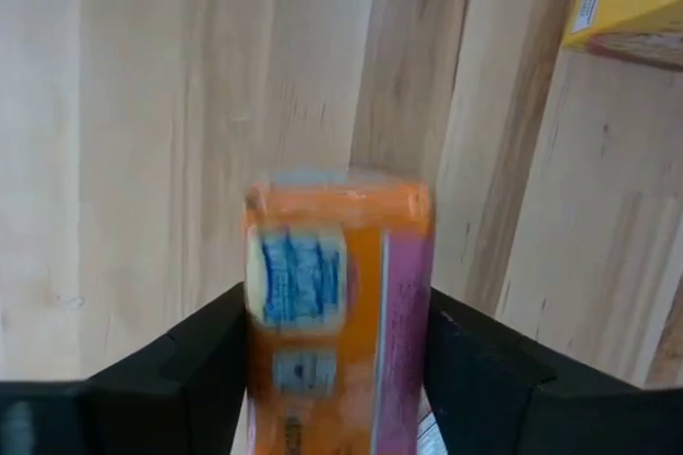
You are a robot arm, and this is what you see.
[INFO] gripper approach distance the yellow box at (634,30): 7.4cm
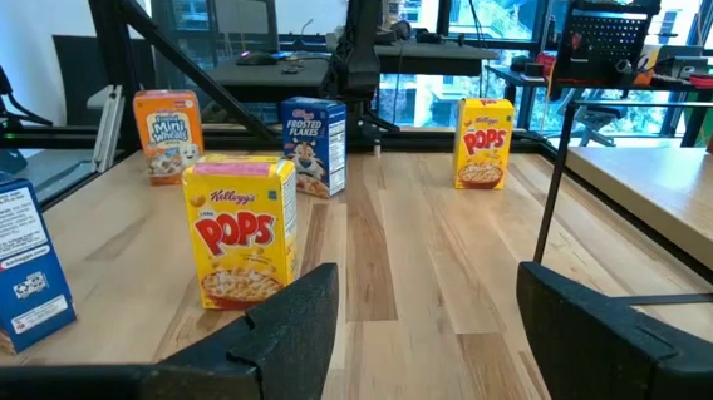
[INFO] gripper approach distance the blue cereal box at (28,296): 15.0cm
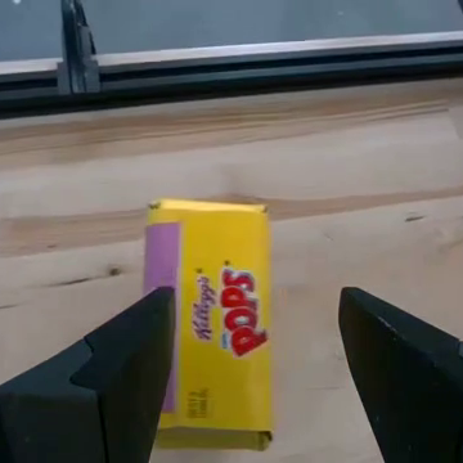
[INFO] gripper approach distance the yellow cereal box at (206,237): 2.8cm
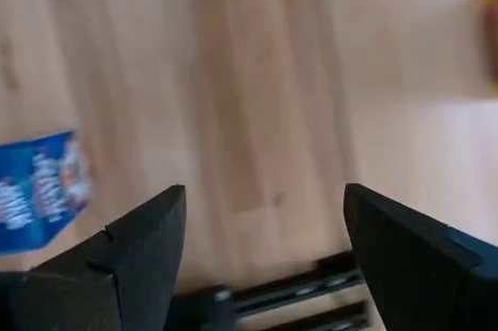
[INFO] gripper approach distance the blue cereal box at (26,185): 10.7cm
